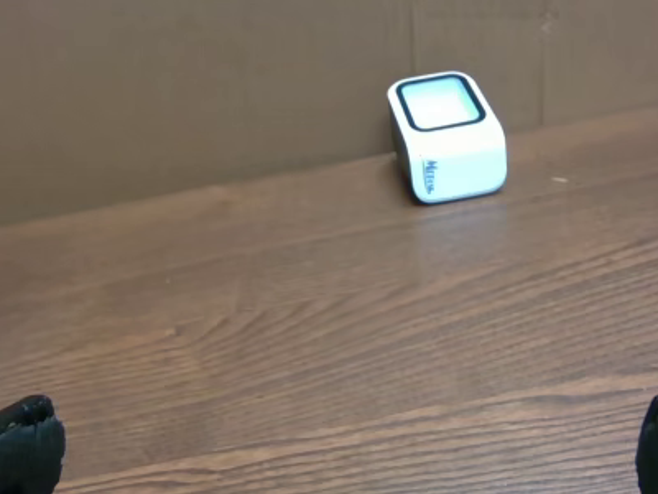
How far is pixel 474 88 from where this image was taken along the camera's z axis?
526mm

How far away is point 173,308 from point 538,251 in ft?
0.96

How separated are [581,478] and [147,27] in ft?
1.80

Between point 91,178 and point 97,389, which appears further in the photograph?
point 91,178

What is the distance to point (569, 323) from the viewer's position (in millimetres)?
345

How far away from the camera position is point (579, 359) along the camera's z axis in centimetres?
31.9

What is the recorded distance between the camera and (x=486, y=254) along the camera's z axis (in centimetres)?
42.4

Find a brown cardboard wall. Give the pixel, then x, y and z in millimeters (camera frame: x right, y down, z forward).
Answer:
(125, 74), at (-222, -188, 577)

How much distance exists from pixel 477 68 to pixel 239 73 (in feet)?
0.87

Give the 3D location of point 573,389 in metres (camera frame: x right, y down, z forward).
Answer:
(0.137, 0.080, 0.301)

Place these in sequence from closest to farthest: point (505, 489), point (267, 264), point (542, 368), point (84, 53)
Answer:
point (505, 489) < point (542, 368) < point (267, 264) < point (84, 53)

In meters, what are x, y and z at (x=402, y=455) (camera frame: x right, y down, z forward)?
(0.038, 0.109, 0.282)

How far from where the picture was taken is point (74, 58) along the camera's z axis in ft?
1.85

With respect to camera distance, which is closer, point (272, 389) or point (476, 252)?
point (272, 389)

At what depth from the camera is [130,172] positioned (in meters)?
0.64

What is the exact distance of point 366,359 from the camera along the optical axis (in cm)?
34.5

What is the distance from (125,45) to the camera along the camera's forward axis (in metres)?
0.56

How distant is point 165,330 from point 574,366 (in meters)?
0.28
